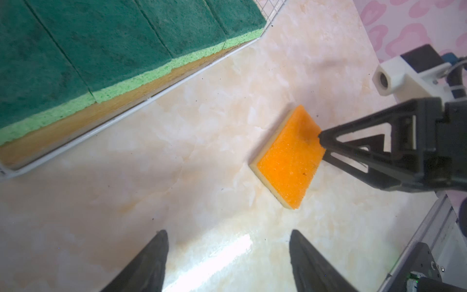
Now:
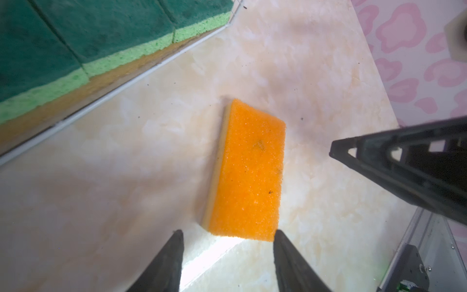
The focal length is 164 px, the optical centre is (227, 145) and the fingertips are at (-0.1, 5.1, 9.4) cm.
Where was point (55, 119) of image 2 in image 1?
[148, 95]
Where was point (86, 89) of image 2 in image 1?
[168, 77]
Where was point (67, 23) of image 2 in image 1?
[166, 33]
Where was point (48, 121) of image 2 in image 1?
[145, 96]
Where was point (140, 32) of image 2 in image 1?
[206, 40]
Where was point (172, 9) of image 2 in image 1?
[225, 25]
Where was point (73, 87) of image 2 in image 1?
[162, 74]
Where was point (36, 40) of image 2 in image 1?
[150, 42]
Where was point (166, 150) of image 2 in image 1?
[213, 127]
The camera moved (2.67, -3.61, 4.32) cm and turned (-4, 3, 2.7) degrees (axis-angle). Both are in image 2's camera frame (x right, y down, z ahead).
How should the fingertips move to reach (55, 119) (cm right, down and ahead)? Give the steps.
Same point in image 1: (148, 95)
Lens distortion: small
With the camera's turn undone = (148, 95) rotated by (4, -3, -2.7) degrees = (132, 85)
Shift in x = 132 - 55 = 77 px
Pixels from centre = 132 - 227 = -95 px
Depth = (focal length · move right - pixels from centre · move ahead) / shift = (164 · 2.67 - (-95) · 4.32) / 77 = (437.88 - (-410.4)) / 77 = 848.28 / 77 = 11.0 cm
Right of the camera = (x - centre x) · depth / focal length = (55 - 227) · 11.0 / 164 = -11.5 cm
Down from the camera = (y - centre y) · depth / focal length = (119 - 145) · 11.0 / 164 = -1.7 cm
From the fingertips = (right, down, depth) - fingertips = (-11.5, -1.7, 11.0) - (-0.1, 5.1, 9.4) = (-11.4, -6.8, 1.6) cm
Would closing now pinch that exact spot? no
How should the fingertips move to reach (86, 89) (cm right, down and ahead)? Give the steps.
Same point in image 1: (168, 77)
Lens distortion: small
With the camera's turn undone = (168, 77) rotated by (4, -3, -2.7) degrees = (152, 65)
Shift in x = 152 - 86 = 66 px
Pixels from centre = 152 - 227 = -75 px
Depth = (focal length · move right - pixels from centre · move ahead) / shift = (164 · 2.67 - (-75) · 4.32) / 66 = (437.88 - (-324)) / 66 = 761.88 / 66 = 11.5 cm
Right of the camera ≈ -9.9 cm
Down from the camera ≈ -3.7 cm
From the fingertips = (right, down, depth) - fingertips = (-9.9, -3.7, 11.5) - (-0.1, 5.1, 9.4) = (-9.8, -8.8, 2.1) cm
Would closing now pinch that exact spot? no
